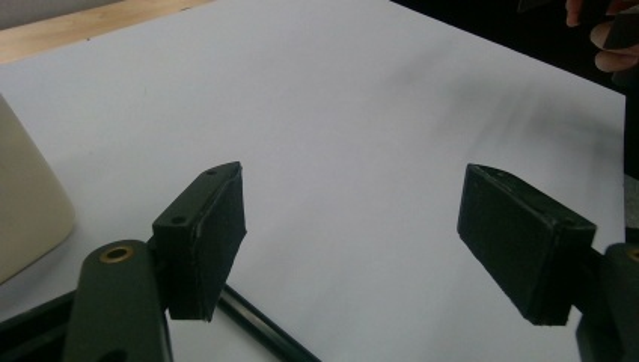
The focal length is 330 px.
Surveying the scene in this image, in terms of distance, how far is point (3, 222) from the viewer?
147 millimetres

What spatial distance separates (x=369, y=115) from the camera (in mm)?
317

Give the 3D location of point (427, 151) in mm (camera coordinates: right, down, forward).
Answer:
(97, -27, 295)

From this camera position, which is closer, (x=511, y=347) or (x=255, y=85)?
(x=511, y=347)

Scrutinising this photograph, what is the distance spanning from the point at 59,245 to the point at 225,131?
0.439 feet

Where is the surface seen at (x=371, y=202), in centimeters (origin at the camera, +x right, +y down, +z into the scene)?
(3.9, 1.6, 24.6)

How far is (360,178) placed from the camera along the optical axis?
0.260 m

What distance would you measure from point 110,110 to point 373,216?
0.225 metres

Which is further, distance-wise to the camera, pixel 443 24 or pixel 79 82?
pixel 443 24

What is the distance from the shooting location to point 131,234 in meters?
0.197

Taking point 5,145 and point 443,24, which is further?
point 443,24

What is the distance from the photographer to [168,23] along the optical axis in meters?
0.368

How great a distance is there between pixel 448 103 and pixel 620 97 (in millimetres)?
260

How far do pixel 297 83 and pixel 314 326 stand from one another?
9.24 inches

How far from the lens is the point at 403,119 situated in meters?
0.321

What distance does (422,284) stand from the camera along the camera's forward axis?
0.682 feet

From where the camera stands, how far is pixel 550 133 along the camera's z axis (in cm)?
34.4

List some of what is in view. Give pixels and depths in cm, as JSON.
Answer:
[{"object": "handle", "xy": [261, 332], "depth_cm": 16.4}]
